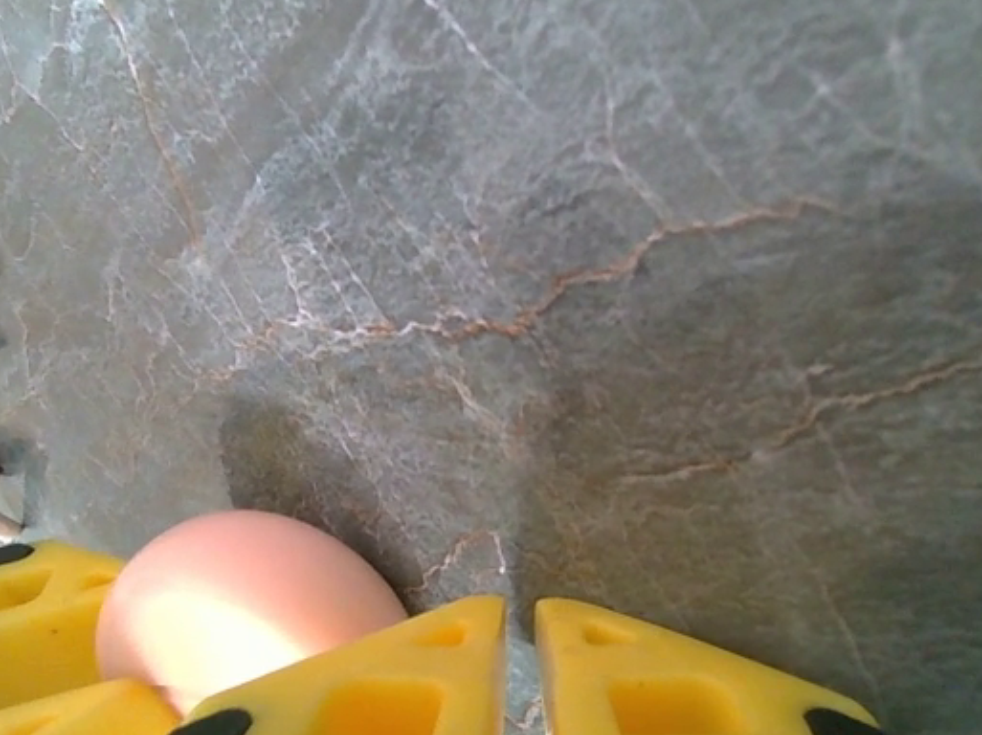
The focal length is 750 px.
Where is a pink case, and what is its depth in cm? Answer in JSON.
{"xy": [230, 601], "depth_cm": 9.5}
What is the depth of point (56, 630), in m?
0.120
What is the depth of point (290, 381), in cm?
10.3
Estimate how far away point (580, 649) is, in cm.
7.4
